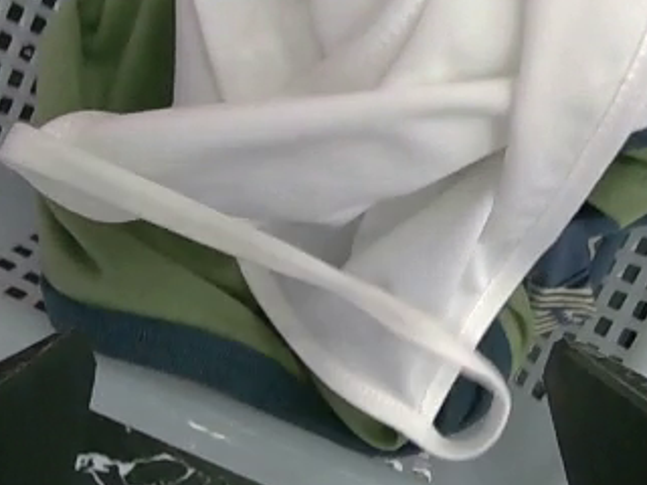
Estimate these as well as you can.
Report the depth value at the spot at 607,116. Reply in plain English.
Somewhere near 16.2cm.
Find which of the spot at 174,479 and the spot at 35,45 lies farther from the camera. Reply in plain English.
I'd go with the spot at 174,479.
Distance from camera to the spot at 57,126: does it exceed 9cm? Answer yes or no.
Yes.
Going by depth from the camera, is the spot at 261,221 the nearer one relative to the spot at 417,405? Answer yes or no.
Yes.
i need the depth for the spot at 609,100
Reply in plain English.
16.0cm.
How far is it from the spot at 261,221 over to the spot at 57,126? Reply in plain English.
It comes to 5.3cm.
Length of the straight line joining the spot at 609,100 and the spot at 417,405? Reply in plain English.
approx 11.1cm
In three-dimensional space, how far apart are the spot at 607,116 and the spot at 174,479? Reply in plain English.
26.2cm
